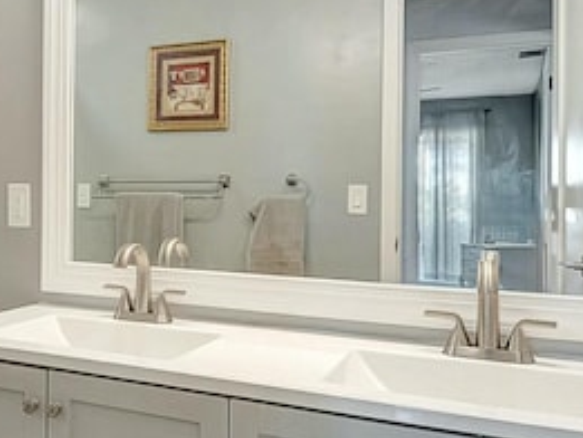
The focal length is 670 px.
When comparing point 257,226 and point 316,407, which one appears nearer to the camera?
point 316,407

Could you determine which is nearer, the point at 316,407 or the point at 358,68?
the point at 316,407

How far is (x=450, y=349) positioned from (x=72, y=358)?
2.57ft

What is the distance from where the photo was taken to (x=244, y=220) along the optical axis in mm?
1794

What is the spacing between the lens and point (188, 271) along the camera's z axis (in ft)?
5.97

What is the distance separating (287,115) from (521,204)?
0.57 metres

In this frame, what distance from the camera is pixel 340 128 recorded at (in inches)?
67.6

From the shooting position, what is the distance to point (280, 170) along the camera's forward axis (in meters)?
1.77

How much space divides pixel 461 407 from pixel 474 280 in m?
0.52

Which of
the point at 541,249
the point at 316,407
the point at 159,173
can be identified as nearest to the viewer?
the point at 316,407

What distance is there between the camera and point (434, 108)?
167cm

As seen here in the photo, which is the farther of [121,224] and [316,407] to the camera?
[121,224]

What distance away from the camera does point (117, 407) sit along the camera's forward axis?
1287mm

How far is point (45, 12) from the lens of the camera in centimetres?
190

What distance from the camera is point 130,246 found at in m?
1.77

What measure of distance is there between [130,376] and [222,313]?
20.8 inches

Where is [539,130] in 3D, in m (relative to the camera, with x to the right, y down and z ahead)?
(0.51, -0.19, 1.60)

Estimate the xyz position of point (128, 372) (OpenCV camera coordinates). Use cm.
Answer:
(-32, 30, 128)

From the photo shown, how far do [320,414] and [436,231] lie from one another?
620mm

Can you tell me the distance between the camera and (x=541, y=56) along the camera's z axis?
1.61m

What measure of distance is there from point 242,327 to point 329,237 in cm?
31

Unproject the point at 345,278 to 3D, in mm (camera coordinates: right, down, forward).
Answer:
(115, 142, 1707)

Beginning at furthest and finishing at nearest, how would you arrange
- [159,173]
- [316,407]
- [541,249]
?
1. [159,173]
2. [541,249]
3. [316,407]
